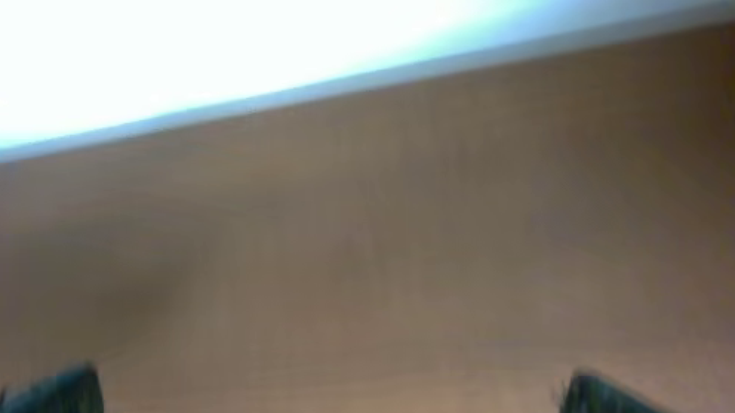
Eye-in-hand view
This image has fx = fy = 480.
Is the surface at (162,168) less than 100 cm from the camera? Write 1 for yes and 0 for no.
1

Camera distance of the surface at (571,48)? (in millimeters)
653 mm

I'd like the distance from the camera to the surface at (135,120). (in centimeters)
68.2 cm

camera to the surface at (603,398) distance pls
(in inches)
3.3 in

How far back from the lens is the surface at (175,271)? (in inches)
21.3 in

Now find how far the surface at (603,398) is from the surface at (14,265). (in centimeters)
69.2 cm

